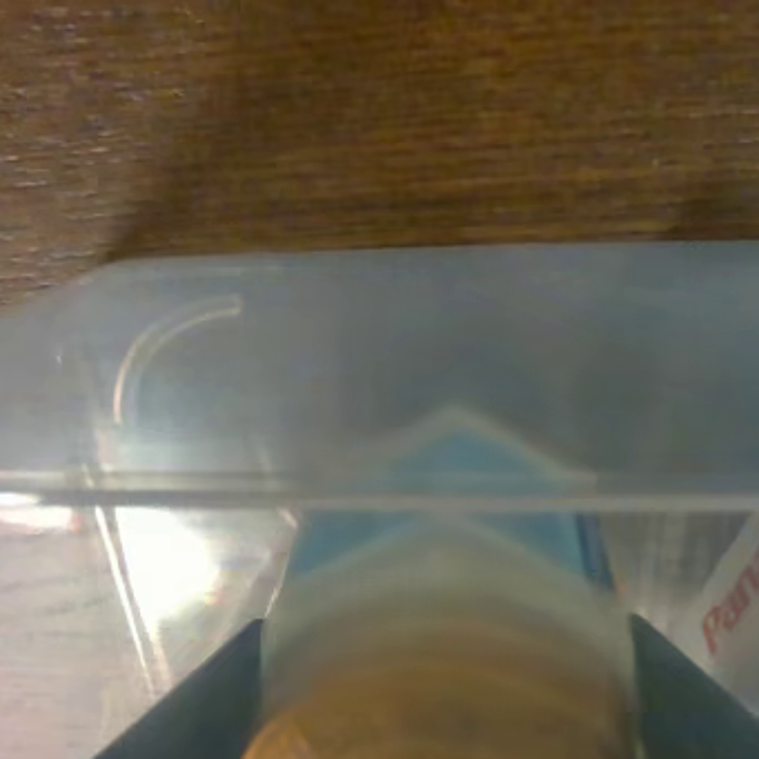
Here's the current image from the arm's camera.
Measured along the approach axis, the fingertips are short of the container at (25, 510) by 3 cm.
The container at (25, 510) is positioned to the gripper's left.
